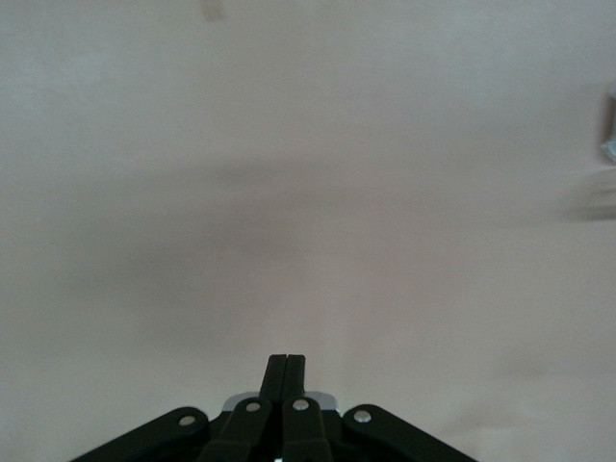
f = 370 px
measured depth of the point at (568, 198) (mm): 495
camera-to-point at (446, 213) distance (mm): 514
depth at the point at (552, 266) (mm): 532
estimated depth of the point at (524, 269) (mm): 537
